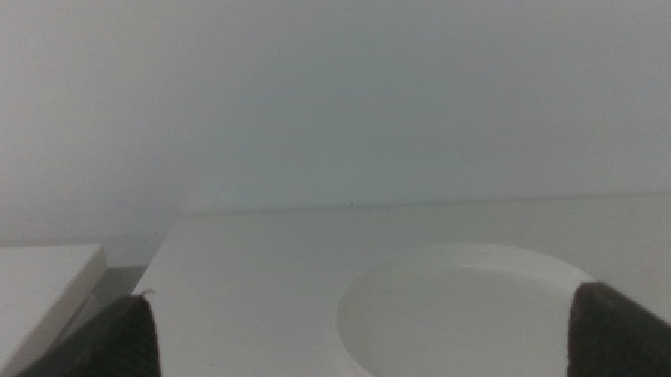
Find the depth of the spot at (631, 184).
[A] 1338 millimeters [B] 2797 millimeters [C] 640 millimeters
C
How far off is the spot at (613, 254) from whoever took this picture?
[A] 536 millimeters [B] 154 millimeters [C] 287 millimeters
A
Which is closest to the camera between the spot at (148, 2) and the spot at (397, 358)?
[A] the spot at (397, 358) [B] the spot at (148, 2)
A
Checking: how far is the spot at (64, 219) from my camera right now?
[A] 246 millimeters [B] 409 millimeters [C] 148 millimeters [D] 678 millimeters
D
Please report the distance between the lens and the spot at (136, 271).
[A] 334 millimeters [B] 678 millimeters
B
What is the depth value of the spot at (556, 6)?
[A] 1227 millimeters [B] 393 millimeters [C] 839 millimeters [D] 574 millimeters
D
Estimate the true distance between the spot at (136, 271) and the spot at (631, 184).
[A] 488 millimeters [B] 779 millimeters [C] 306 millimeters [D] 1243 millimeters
A
